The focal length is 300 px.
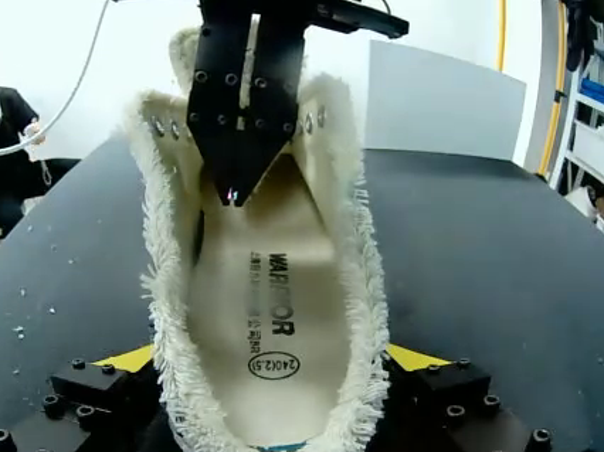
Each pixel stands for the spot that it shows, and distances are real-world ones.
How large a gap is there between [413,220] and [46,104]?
185.2cm

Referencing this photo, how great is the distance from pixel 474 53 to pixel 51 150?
2.516 metres

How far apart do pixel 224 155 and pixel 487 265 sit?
0.178 meters

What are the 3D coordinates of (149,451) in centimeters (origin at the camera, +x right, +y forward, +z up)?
(-5.4, 7.6, -8.2)

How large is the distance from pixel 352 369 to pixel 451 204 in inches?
8.79

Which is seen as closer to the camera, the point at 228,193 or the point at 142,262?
the point at 228,193

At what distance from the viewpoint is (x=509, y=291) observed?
15.5 centimetres

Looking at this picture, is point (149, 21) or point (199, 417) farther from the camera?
point (149, 21)

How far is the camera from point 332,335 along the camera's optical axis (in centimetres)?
9.9

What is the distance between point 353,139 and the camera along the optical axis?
0.340ft

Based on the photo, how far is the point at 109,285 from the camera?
0.146 meters

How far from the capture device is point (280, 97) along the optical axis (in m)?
0.113

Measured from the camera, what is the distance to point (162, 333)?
0.232 feet

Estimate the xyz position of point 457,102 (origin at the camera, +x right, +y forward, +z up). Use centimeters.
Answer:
(21.7, 35.1, 17.1)

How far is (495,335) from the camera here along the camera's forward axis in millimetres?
127

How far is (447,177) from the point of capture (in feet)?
1.012

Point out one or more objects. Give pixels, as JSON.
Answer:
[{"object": "insole", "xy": [272, 318]}]
